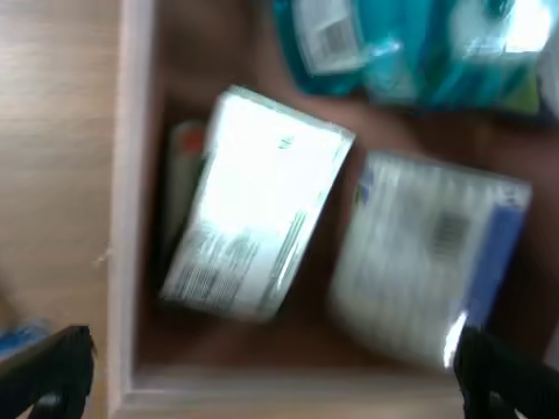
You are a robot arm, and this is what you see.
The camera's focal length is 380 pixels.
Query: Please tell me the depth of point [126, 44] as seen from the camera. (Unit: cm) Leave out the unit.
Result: 17.3
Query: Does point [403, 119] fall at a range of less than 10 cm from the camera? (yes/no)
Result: No
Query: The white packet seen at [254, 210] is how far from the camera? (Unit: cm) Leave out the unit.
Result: 15.2
